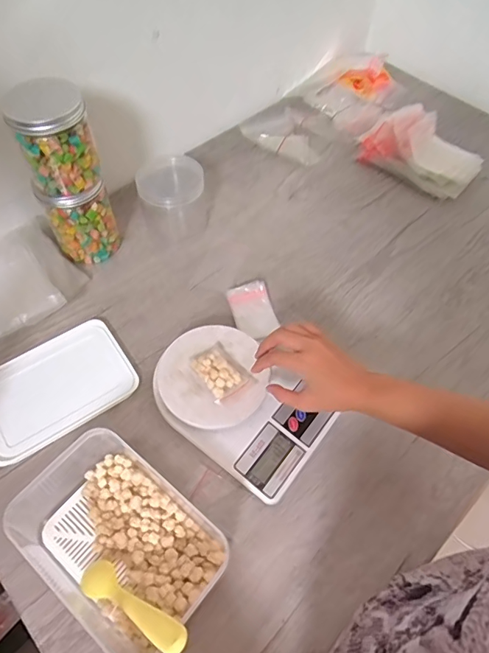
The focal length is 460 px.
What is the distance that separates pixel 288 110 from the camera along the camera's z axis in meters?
0.869

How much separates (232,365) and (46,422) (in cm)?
23.7

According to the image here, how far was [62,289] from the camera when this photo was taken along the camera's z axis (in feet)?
2.135

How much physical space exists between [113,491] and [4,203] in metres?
0.422

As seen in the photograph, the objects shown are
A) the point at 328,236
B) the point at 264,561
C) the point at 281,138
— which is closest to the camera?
the point at 264,561

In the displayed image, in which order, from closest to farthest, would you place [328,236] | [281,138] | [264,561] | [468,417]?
[468,417] < [264,561] < [328,236] < [281,138]

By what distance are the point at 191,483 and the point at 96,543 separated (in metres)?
0.113

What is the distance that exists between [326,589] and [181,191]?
0.552 m

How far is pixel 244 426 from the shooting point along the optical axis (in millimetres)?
527

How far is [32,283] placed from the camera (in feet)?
2.015

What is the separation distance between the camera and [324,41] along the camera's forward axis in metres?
0.940

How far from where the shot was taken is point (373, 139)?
0.804 metres

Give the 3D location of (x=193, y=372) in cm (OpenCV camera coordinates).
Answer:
(-6.2, 5.5, 54.8)

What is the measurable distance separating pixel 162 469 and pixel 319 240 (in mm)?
419

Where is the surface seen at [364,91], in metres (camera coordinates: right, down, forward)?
(0.253, -0.493, 0.957)

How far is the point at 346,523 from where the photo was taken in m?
0.505

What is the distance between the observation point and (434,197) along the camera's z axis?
2.513 ft

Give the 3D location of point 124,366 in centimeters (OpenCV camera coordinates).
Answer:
(-15.4, 5.2, 58.6)

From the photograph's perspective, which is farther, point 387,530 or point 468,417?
point 387,530

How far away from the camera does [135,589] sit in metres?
0.442

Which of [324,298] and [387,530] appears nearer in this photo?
[387,530]

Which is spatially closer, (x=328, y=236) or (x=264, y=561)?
(x=264, y=561)

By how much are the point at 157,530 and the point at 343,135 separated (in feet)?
2.464
